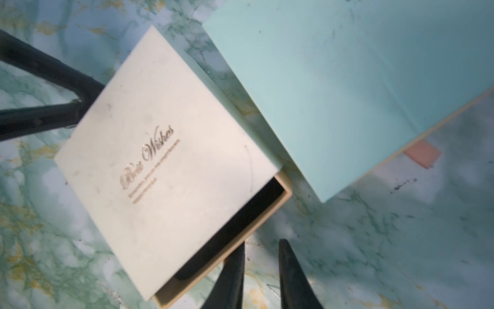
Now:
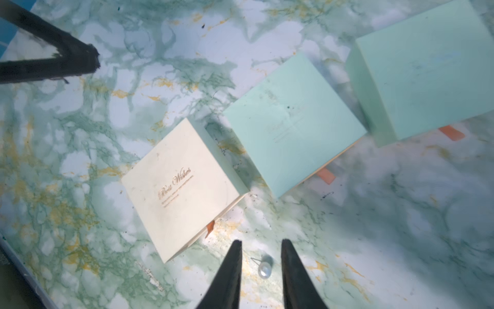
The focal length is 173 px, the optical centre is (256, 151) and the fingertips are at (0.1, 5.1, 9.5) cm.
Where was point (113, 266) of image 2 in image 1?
[69, 286]
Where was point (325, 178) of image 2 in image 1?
[416, 155]
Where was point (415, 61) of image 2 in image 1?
out of view
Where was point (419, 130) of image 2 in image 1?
out of view
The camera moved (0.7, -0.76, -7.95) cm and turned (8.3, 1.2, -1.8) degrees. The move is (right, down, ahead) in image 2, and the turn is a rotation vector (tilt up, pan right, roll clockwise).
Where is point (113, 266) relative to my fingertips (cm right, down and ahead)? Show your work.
Same point in image 1: (69, 286)
Lens distortion: small
Corrected for the turn = (69, 286) rotated by (-8.3, -1.2, 1.8) degrees = (28, 329)
Shift in x = 28 - 113 = -85 px
Pixels from centre = 28 - 256 = -228 px
Depth = (focal length * move right - pixels from centre * move ahead) / shift = (173 * 0.7 - (-228) * (-7.95)) / (-85) = (121.1 - 1812.6) / (-85) = -1691.5 / (-85) = 19.9 cm
Right of the camera ~ -16.5 cm
Down from the camera ~ 12.4 cm
Offset = (right, down, depth) - fingertips = (-16.5, 12.4, 19.9) - (0.1, 5.1, 9.5) = (-16.6, 7.3, 10.4) cm
Between the fingers? no
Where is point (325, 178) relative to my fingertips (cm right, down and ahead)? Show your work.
Same point in image 1: (416, 155)
Lens distortion: small
Corrected for the turn = (416, 155) rotated by (-8.3, -1.2, 1.8) degrees = (411, 185)
Shift in x = 411 - 325 = 86 px
Pixels from centre = 411 - 256 = 155 px
Depth = (focal length * move right - pixels from centre * move ahead) / shift = (173 * 0.7 - 155 * (-7.95)) / 86 = (121.1 - (-1232.25)) / 86 = 1353.35 / 86 = 15.7 cm
Right of the camera ~ 6.2 cm
Down from the camera ~ 2.3 cm
Offset = (right, down, depth) - fingertips = (6.2, 2.3, 15.7) - (0.1, 5.1, 9.5) = (6.1, -2.8, 6.2) cm
Between the fingers? no
